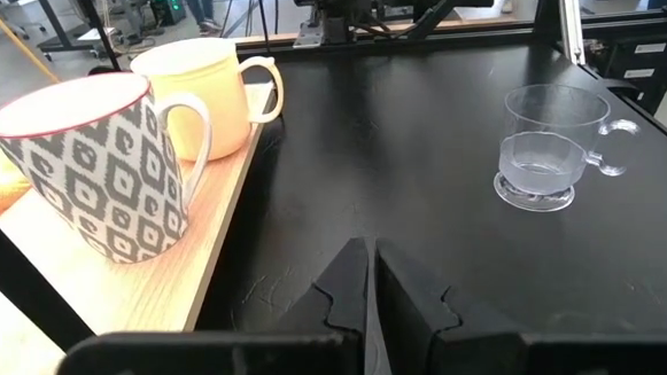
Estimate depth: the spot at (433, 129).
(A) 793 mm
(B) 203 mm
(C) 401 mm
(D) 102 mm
(C)
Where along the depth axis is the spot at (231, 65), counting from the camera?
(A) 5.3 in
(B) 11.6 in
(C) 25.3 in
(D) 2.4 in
(B)
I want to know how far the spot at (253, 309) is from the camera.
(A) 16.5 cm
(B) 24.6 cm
(B)
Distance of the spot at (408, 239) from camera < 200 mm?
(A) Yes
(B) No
(B)
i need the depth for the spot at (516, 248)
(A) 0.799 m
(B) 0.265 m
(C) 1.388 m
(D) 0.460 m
(B)
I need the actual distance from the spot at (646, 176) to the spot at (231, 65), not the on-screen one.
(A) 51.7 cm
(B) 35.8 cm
(B)
